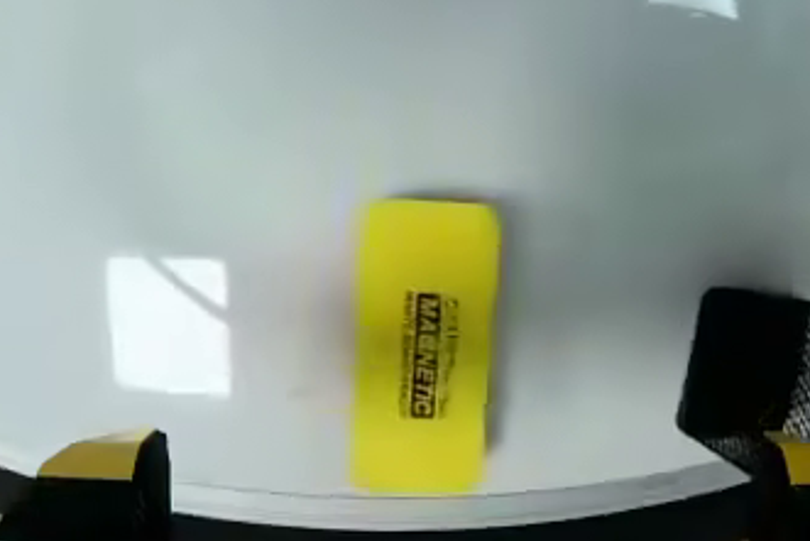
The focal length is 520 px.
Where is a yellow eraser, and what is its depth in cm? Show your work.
Pixel: (429, 250)
Edge pixels: (357, 344), (489, 350)
Apparent size = sqrt((489 - 357)^2 + (350 - 344)^2) = 132 px
Physical size ≈ 4.6 cm
Depth = focal length * physical size / apparent size = 520 * 4.6 / 132 = 18.1 cm
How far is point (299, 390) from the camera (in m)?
0.194
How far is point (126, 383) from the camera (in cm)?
18.2
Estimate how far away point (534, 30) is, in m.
0.211
